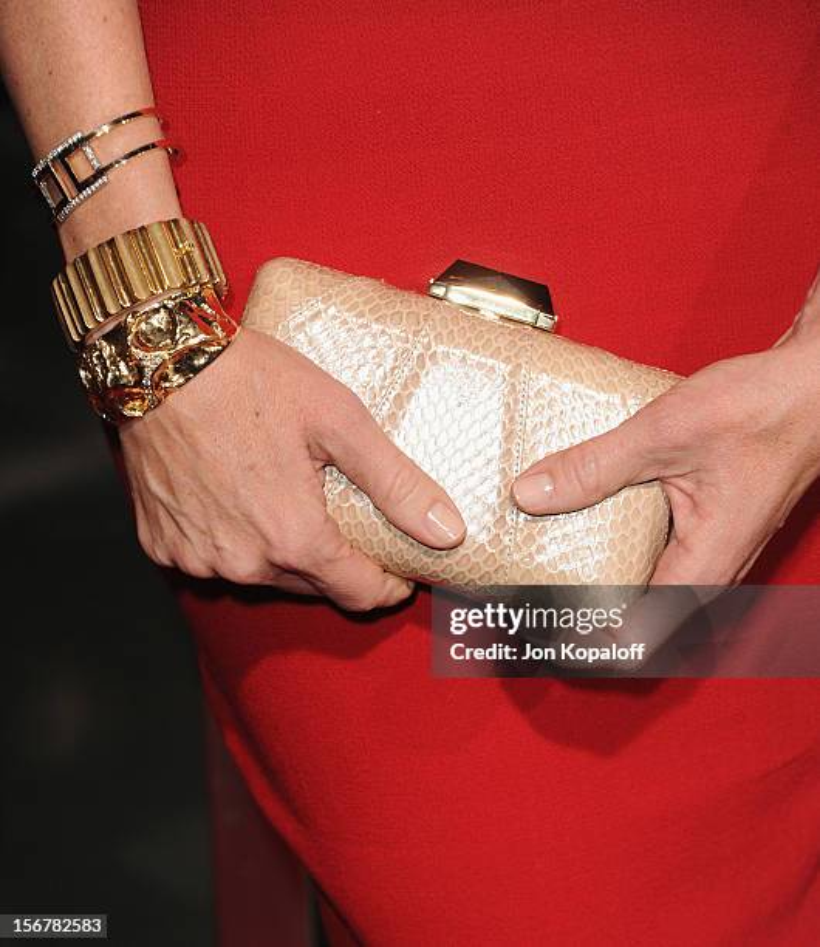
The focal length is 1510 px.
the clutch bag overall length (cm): 18.6
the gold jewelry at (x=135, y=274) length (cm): 6.6
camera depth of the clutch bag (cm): 57.6
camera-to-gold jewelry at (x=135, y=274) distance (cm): 58.2
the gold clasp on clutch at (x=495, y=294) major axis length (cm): 5.1
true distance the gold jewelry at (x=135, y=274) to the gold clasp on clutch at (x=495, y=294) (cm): 14.0
